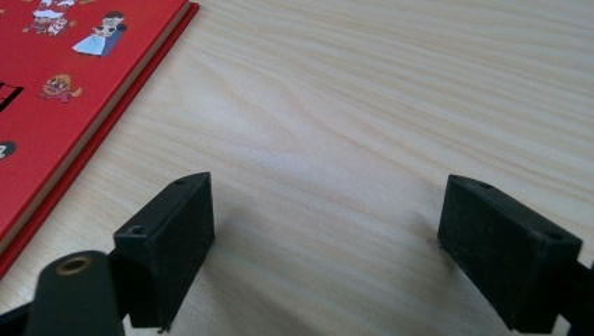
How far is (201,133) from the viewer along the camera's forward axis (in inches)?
4.88

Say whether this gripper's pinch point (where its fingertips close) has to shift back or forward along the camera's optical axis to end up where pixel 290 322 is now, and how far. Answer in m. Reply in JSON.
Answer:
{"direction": "back", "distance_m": 0.022}

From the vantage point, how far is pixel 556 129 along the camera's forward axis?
12.6cm

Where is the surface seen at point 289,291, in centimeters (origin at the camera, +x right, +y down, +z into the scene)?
(-0.2, 3.9, 9.4)

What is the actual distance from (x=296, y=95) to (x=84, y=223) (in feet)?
0.308

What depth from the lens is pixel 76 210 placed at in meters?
0.107

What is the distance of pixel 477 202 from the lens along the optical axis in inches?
2.92

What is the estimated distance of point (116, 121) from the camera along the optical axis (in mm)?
126

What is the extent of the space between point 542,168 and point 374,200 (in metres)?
0.068

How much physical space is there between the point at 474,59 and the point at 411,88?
39 millimetres

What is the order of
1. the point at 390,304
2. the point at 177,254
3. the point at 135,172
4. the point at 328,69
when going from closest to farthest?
the point at 177,254, the point at 390,304, the point at 135,172, the point at 328,69

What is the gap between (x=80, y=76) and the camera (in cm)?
12.4

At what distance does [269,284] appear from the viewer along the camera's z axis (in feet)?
0.313

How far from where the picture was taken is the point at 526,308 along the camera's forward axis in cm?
6.3

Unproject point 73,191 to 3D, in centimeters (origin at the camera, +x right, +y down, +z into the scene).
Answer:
(-8.2, 0.9, 11.1)

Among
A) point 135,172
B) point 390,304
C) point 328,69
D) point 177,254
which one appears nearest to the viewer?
point 177,254

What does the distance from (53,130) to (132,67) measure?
0.039 m

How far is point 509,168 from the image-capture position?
0.116 meters

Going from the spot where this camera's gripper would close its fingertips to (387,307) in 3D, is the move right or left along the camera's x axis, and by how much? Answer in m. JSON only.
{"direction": "right", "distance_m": 0.019}

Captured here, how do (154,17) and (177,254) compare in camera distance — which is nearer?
(177,254)

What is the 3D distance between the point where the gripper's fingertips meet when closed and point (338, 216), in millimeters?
13

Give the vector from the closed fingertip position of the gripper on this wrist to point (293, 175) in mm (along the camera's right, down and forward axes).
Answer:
(-10, -4, 2)

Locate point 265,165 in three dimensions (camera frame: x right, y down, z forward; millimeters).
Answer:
(-12, -1, 116)

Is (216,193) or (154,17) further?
(154,17)

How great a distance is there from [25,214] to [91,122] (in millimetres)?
38

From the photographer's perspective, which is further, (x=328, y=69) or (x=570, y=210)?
(x=328, y=69)

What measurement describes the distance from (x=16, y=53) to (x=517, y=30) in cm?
23.7
